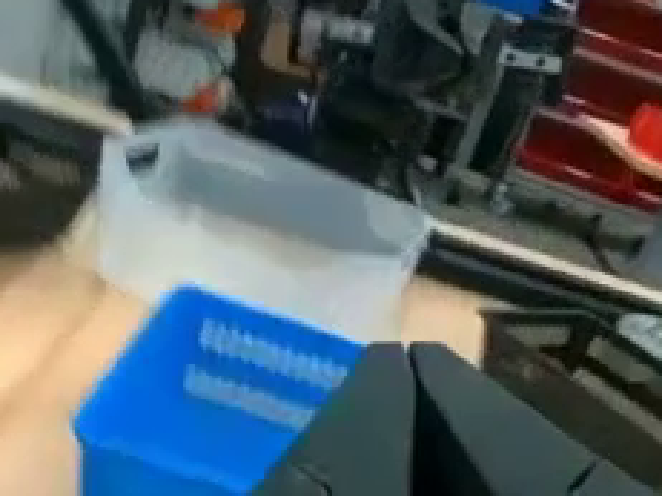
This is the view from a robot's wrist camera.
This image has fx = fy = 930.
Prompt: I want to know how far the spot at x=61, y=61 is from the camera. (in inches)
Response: 110.9 inches

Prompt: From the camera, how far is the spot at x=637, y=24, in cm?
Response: 439.5 centimeters

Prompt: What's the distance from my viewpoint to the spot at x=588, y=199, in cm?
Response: 468.3 centimeters

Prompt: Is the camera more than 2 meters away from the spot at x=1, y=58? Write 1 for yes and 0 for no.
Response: 1

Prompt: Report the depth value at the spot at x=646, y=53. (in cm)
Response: 441.6 centimeters

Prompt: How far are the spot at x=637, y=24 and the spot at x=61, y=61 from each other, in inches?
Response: 111.0 inches

